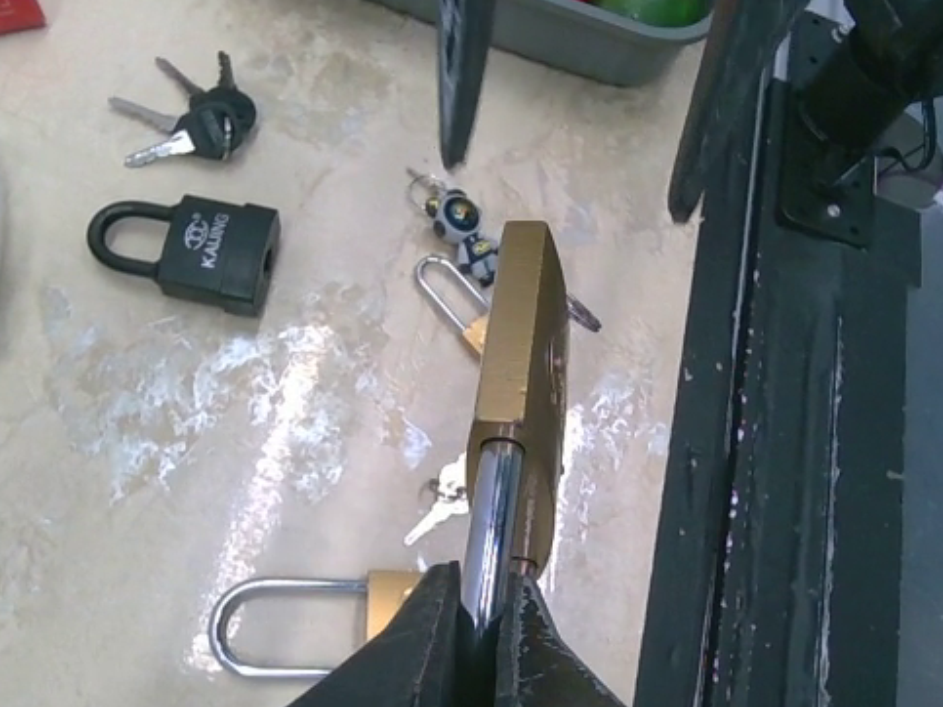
length the black padlock at (221, 245) please
[a] 2.1 inches
[b] 3.6 inches
b
I need the width of the black padlock at (221, 245).
[a] 2.1 inches
[b] 3.6 inches
[c] 6.1 inches
a
I'd like the distance from the camera to the brass padlock at (385, 586).
[a] 31.2 inches
[b] 14.2 inches
b
